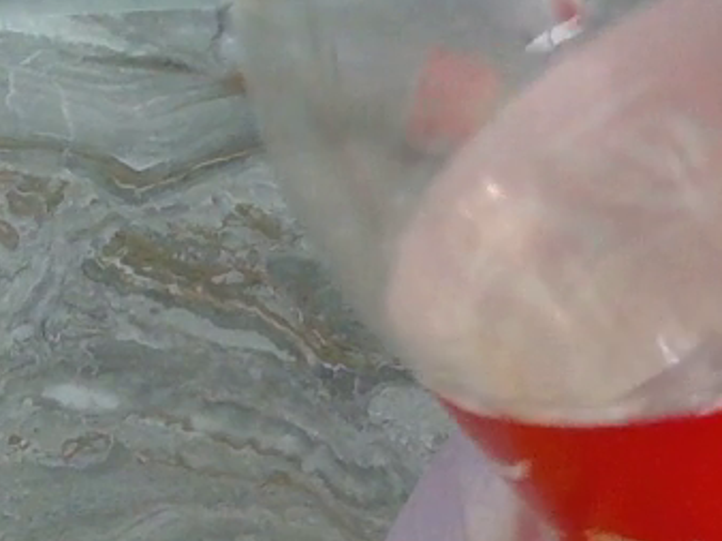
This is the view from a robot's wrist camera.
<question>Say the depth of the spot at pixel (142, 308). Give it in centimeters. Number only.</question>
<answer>43.8</answer>
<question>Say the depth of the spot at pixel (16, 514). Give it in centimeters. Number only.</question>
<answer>37.0</answer>
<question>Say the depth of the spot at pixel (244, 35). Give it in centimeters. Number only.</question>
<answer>59.0</answer>
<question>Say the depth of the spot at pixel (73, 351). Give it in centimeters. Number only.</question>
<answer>41.9</answer>
